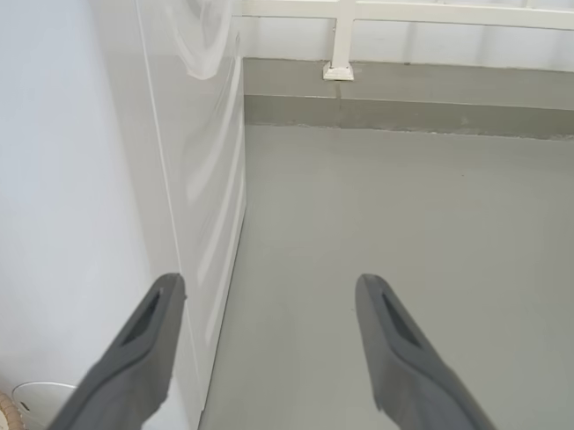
Tell me the distance between the camera and point (33, 300).
26.4 centimetres from the camera.
Give the depth of point (174, 147) relative to the camera.
Roughly 27.3 centimetres.
what is distance of point (493, 56) to the camera
I'd estimate 106.0 centimetres.
